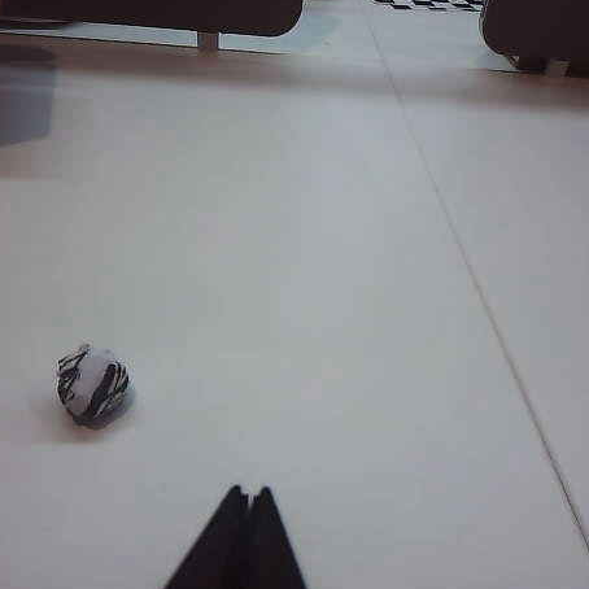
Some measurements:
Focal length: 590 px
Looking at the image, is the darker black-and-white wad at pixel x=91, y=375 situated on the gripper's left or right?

left

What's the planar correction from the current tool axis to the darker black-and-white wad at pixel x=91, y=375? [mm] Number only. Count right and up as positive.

[-81, -75]

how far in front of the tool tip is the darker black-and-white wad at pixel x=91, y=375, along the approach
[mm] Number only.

121

